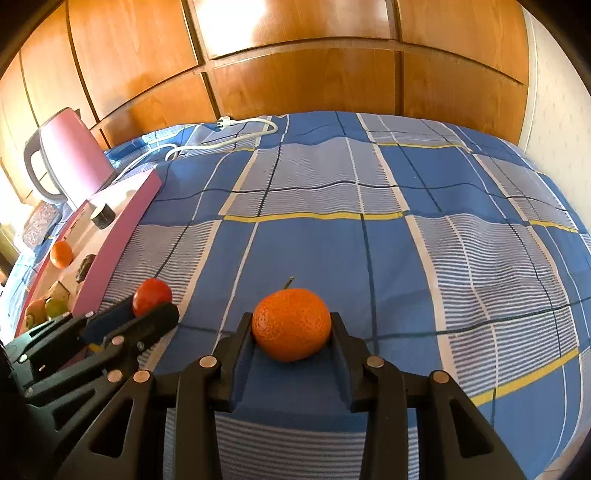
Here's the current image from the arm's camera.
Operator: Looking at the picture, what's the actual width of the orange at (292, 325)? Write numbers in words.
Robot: Four centimetres.
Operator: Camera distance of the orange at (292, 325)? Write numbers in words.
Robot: Nine centimetres.
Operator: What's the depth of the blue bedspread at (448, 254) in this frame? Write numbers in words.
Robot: Fourteen centimetres.
